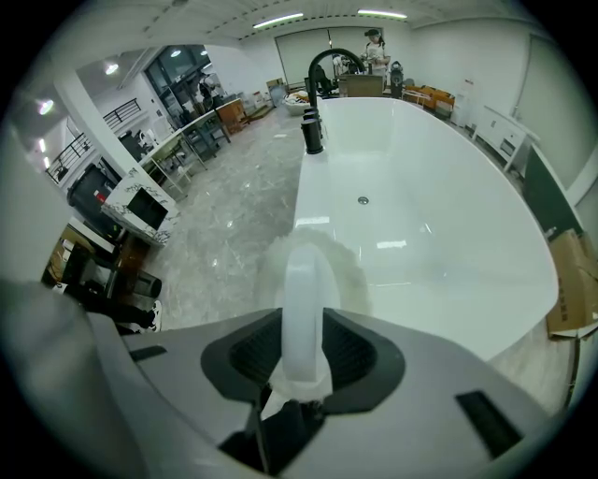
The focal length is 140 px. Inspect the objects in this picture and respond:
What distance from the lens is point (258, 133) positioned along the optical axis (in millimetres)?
2314

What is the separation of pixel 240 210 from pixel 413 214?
49.89 inches

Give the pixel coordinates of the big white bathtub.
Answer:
(420, 215)

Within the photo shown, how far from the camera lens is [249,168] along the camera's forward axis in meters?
1.535

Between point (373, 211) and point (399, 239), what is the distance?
212mm

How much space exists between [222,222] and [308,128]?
111.7cm

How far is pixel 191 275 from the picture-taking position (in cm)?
93.1

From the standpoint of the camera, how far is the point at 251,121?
3165mm

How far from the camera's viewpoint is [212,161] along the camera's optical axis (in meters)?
2.097

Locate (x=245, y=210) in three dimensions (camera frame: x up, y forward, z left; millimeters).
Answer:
(264, 1149, 493)

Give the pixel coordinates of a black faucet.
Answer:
(312, 83)

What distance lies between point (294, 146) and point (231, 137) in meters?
2.366

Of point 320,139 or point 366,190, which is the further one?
point 366,190

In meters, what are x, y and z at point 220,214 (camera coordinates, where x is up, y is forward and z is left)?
(0.244, 1.204, 0.765)

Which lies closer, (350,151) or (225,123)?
(350,151)

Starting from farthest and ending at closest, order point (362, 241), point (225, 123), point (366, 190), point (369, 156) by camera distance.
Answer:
point (225, 123) > point (369, 156) > point (366, 190) > point (362, 241)

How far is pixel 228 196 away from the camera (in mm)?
1326

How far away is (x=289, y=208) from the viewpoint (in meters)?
1.046

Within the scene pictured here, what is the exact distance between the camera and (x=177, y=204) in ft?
5.274
